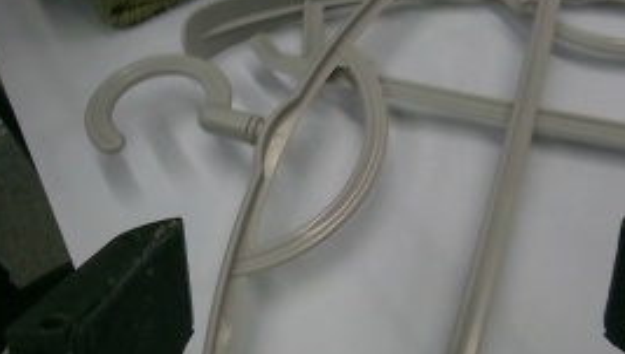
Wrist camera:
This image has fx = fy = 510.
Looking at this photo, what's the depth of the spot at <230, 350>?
It's 191 mm away.
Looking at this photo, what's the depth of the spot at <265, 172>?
It's 212 mm away.
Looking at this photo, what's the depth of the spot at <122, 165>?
It's 253 mm away.
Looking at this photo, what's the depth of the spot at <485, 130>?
It's 230 mm away.
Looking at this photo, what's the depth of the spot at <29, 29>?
It's 326 mm away.
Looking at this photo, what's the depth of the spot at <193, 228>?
It's 227 mm away.
